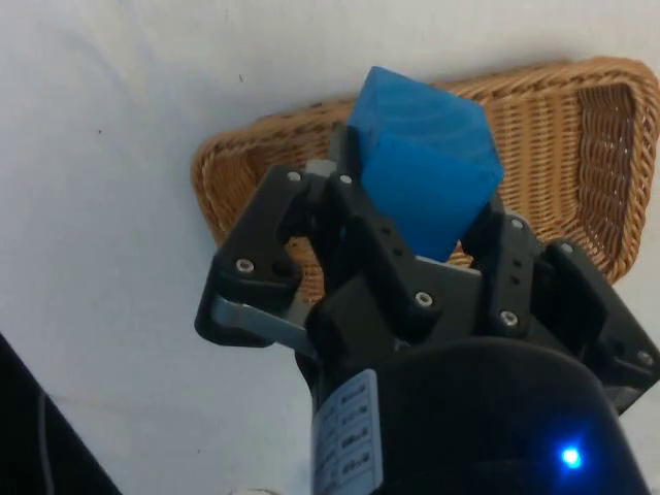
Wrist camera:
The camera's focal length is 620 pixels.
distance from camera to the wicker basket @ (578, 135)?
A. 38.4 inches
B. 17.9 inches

B

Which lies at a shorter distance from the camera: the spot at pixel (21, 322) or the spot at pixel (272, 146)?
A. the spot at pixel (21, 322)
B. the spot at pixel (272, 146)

B

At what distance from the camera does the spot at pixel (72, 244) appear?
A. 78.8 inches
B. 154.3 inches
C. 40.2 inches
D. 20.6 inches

D

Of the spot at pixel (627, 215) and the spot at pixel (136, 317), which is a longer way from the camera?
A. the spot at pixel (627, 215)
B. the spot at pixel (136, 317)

B

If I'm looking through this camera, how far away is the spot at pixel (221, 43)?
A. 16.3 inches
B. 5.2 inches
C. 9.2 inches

A

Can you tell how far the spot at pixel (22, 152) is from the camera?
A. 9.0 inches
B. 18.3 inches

B

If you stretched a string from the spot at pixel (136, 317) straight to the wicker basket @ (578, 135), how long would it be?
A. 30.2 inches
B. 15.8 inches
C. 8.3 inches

B

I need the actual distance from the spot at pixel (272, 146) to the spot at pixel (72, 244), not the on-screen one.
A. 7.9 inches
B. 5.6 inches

A

